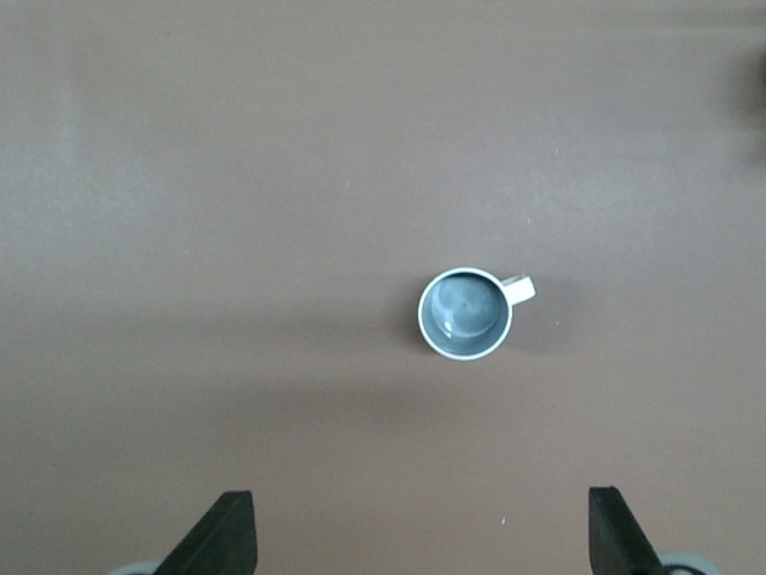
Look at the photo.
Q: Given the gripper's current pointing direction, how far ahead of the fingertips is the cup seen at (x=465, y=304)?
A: 412 mm
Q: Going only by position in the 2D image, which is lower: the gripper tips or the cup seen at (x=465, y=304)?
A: the gripper tips
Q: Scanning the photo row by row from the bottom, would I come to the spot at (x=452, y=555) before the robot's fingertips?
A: yes
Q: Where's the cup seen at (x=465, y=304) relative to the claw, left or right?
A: right
